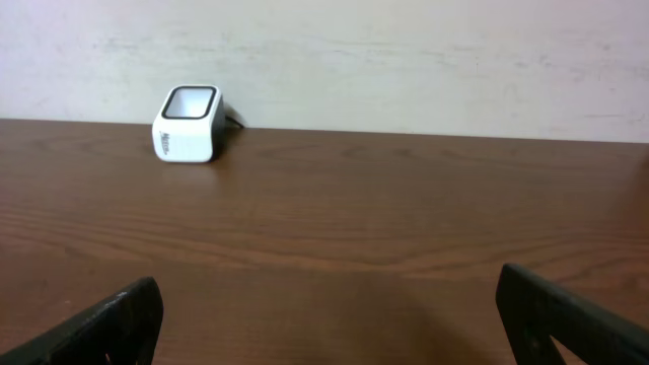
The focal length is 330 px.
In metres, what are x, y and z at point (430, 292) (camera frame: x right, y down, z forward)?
(0.098, 0.100, 0.294)

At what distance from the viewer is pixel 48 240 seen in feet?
1.129

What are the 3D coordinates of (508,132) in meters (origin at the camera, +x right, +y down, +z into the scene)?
(0.326, -0.085, 0.571)

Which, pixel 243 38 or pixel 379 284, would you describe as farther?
pixel 243 38

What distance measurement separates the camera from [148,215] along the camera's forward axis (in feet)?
1.256

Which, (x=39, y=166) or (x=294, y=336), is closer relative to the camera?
(x=294, y=336)

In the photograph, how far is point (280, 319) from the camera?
269 millimetres

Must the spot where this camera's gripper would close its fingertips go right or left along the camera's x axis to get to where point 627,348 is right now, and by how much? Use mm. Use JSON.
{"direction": "right", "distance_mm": 52}

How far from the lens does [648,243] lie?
0.351 meters

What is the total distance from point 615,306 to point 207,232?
0.390m

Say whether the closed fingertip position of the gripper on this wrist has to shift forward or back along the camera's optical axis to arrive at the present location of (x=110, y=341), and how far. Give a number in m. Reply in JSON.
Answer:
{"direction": "back", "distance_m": 0.023}

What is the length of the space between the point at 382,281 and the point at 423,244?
0.231ft

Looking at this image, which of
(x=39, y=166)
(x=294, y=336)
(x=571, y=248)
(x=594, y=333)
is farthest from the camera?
(x=39, y=166)

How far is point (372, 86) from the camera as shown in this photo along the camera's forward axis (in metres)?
0.549

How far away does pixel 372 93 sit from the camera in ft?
1.822

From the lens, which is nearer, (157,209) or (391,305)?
(391,305)

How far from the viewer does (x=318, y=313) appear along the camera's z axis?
0.901ft

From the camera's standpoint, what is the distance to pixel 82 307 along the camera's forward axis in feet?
0.905

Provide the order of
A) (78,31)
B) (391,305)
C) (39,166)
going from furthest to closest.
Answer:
1. (78,31)
2. (39,166)
3. (391,305)

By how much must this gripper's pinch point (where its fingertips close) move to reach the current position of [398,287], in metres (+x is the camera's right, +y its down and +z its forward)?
(0.070, 0.062, 0.204)

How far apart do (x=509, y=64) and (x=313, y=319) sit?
49.0cm

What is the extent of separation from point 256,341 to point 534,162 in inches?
18.91

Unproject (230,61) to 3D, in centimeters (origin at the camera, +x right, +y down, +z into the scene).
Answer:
(-15.1, -20.0, 54.7)

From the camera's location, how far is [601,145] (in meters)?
0.561

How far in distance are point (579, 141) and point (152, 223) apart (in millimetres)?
682

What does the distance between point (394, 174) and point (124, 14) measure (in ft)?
1.634

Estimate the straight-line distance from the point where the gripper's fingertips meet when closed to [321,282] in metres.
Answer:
0.215
